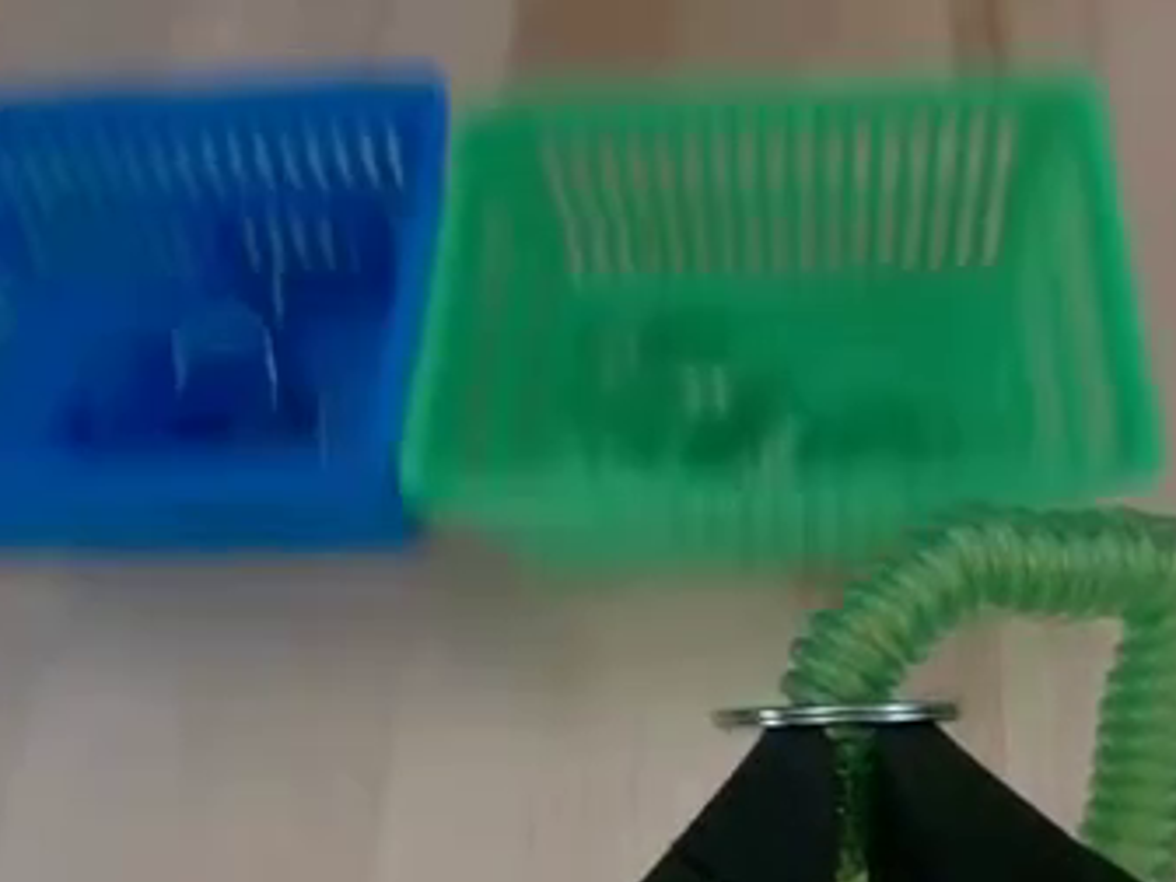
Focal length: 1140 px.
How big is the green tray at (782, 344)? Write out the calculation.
Physical span ≈ 15.0 cm
Opposite edges: (428, 330), (1135, 314)
Span in pixels = √((1135 - 428)² + (330 - 314)²) = 707 px
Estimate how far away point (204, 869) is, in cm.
25.5
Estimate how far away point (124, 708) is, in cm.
27.3
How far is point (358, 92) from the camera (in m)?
0.277
